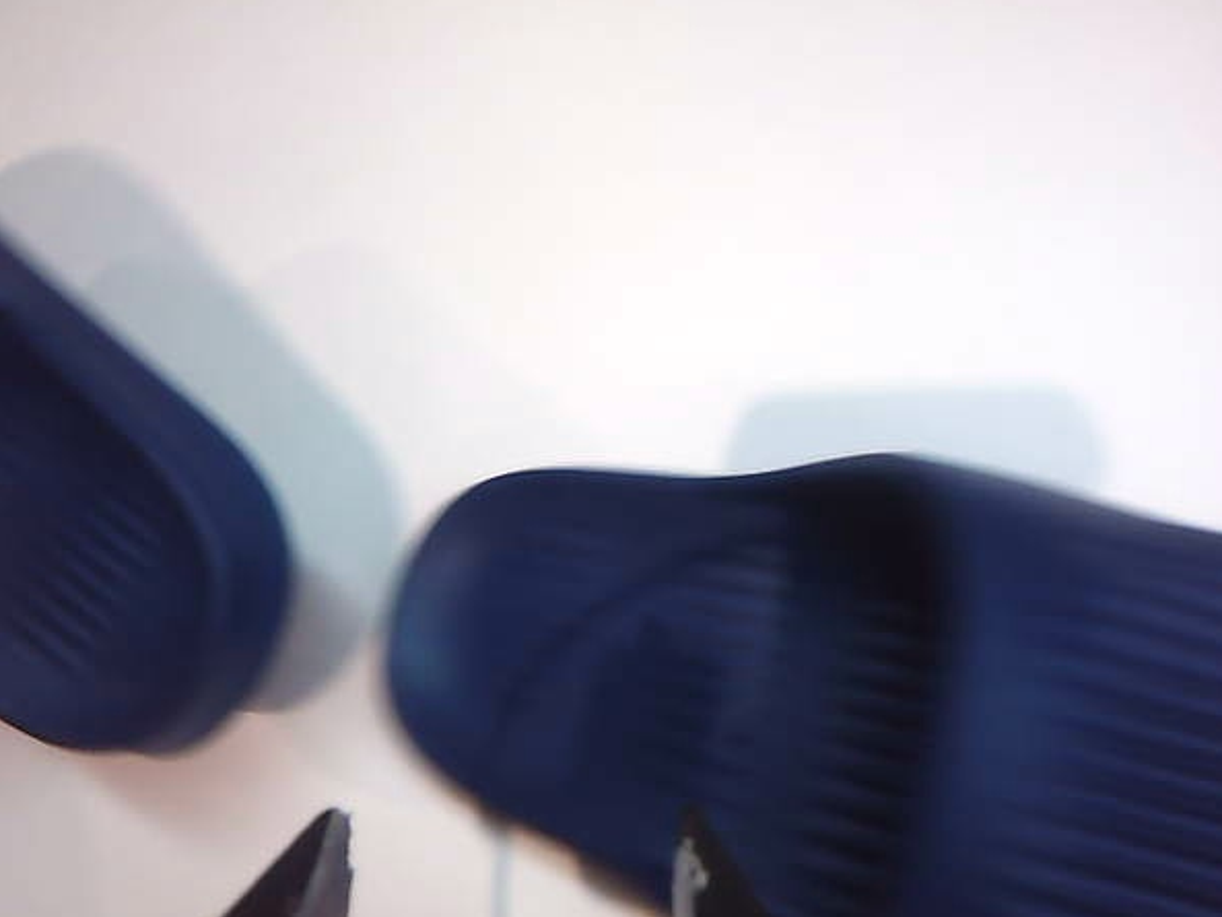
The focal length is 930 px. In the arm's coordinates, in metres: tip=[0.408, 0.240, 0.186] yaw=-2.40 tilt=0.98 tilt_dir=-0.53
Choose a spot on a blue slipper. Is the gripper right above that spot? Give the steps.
Blue slipper: pixel (165, 606)
Going straight down, the gripper lands at: (782, 833)
Gap right in the picture ~ -0.178 m
Gap up in the picture ~ 0.057 m
Picture right, in the arm's axes = (cos(yaw), sin(yaw)) = (cos(-2.40), sin(-2.40)) = (-0.737, -0.675)
Picture up, in the arm's axes = (-sin(yaw), cos(yaw)) = (0.675, -0.737)
Move = gap right * picture right + gap up * picture up = -0.178 * (-0.737, -0.675) + 0.057 * (0.675, -0.737) = (0.170, 0.078) m
New position = tip + move = (0.408, 0.240) + (0.170, 0.078) = (0.578, 0.318) m
Distance to move = sqrt(0.170**2 + 0.078**2) = 0.187 m
Lined up (within 0.02 m)? 0.187 >= 0.02, so no
